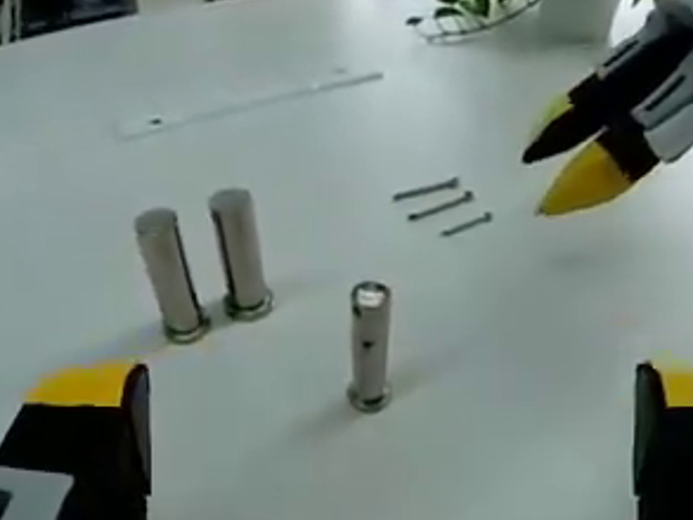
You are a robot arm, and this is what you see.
farther from viewpoint point [448, 443] vs point [114, 284]: Point [114, 284]
point [13, 284] range from camera: 25.9cm
camera-to-point [183, 273] distance: 22.0cm
point [649, 308] camera distance: 24.6cm
straight-line distance point [448, 443] to point [34, 76]: 69.3cm
point [225, 218] depth from viewpoint: 21.6cm
Euclidean point [225, 218]–point [649, 308]: 22.9cm
